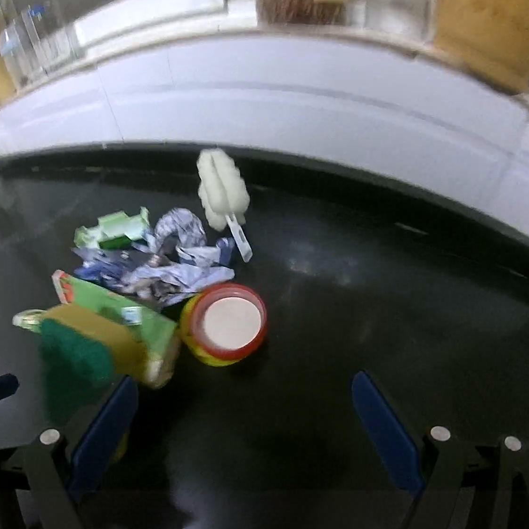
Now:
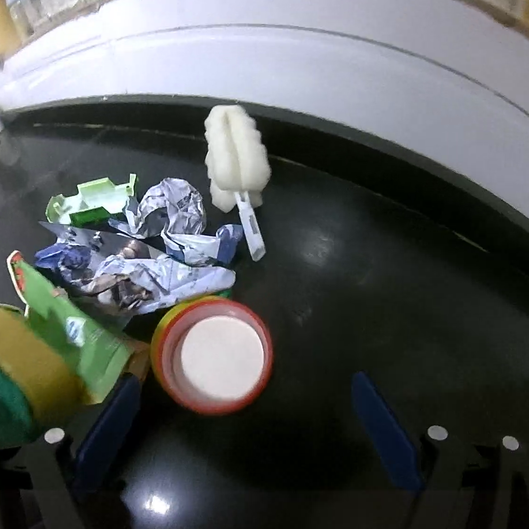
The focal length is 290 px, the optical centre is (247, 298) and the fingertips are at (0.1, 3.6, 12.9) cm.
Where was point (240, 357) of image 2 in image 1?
[245, 320]
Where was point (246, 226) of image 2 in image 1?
[236, 237]
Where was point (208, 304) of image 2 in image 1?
[219, 288]
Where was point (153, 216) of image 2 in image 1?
[168, 237]
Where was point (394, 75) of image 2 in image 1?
[336, 113]
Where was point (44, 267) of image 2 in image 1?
[89, 279]
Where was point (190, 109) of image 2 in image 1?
[181, 153]
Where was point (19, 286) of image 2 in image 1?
[66, 297]
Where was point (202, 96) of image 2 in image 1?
[189, 142]
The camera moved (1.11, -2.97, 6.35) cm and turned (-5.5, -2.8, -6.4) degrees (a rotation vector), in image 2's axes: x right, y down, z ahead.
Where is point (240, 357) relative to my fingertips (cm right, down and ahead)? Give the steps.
In image 1: (245, 320)
Lens distortion: small
Corrected for the turn = (245, 320) rotated by (5.5, 2.8, 6.4) degrees = (258, 293)
Parallax in y = 293 − 357 = -64 px
Pixels from centre = 293 − 298 = -5 px
Depth = (focal length × move down − pixels from centre × move ahead) ÷ parallax = (290 × (-2.97) − (-5) × 6.35) ÷ (-64) = (-861.3 − (-31.75)) ÷ (-64) = -829.55 ÷ (-64) = 13.0 cm
Right of the camera = (x − centre x) × depth ÷ focal length = (240 − 247) × 13.0 ÷ 290 = -0.3 cm
Down from the camera = (y − centre y) × depth ÷ focal length = (357 − 298) × 13.0 ÷ 290 = 2.6 cm
Offset = (right, down, depth) − fingertips = (-0.3, 2.6, 13.0) − (0.1, 3.6, 12.9) = (-0.4, -1.0, 0.1) cm
Is that point where the fingertips would close? yes
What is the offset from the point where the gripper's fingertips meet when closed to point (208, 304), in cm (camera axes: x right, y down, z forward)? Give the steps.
In image 1: (219, 288)
Lens distortion: small
Corrected for the turn = (219, 288) rotated by (5.5, 2.8, 6.4) degrees = (236, 258)
Parallax in y = 258 − 304 = -46 px
Pixels from centre = 258 − 298 = -40 px
Depth = (focal length × move down − pixels from centre × move ahead) ÷ parallax = (290 × (-2.97) − (-40) × 6.35) ÷ (-46) = (-861.3 − (-254)) ÷ (-46) = -607.3 ÷ (-46) = 13.2 cm
Right of the camera = (x − centre x) × depth ÷ focal length = (208 − 247) × 13.2 ÷ 290 = -1.8 cm
Down from the camera = (y − centre y) × depth ÷ focal length = (304 − 298) × 13.2 ÷ 290 = 0.3 cm
Offset = (right, down, depth) − fingertips = (-1.8, 0.3, 13.2) − (0.1, 3.6, 12.9) = (-1.9, -3.3, 0.3) cm
Is that point where the fingertips would close? no
